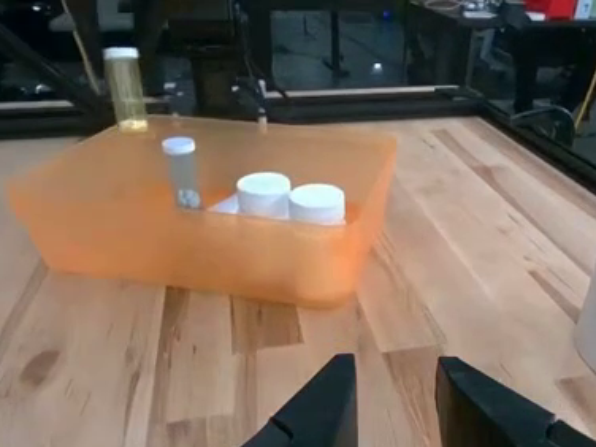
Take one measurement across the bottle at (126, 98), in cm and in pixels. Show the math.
Actual size ≈ 7.0 cm
Endpoints: (119, 48), (132, 131)
Apparent size = √((132 − 119)² + (131 − 48)²) = 84 px
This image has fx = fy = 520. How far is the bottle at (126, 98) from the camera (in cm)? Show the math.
Distance from the camera = focal length × actual size / apparent size = 520 × 7.0 / 84 = 43.3 cm
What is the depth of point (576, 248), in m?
0.42
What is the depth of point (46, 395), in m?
0.28
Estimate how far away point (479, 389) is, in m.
0.09
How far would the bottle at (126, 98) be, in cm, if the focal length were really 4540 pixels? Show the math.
Distance from the camera = focal length × actual size / apparent size = 4540 × 7.0 / 84 = 378.3 cm
